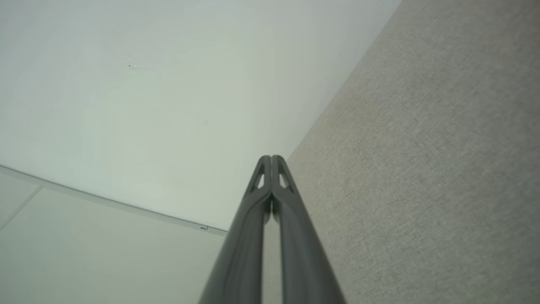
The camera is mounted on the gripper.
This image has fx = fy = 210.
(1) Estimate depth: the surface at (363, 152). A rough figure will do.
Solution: ~25 centimeters
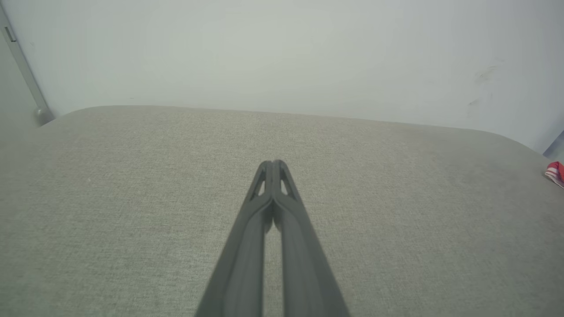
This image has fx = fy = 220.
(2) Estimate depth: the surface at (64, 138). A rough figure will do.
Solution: ~33 centimeters
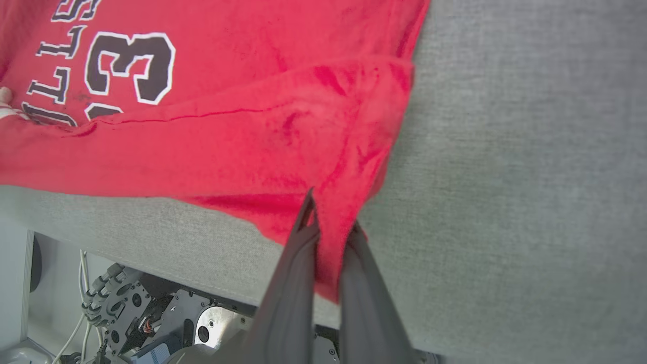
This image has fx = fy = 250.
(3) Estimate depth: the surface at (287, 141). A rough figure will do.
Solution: ~12 centimeters
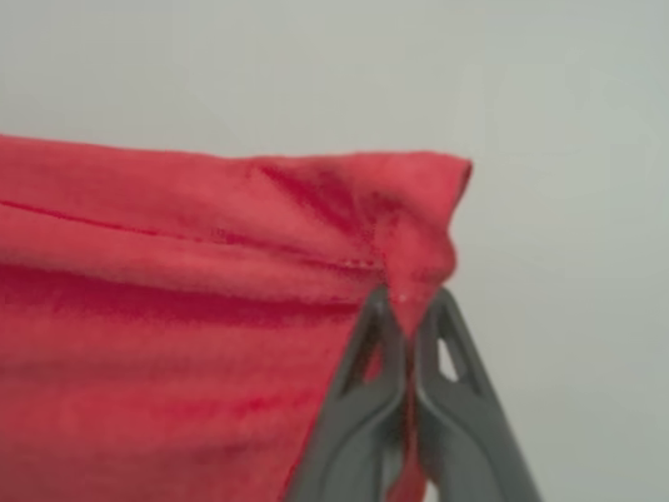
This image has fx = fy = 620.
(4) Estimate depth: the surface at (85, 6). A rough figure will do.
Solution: ~37 centimeters
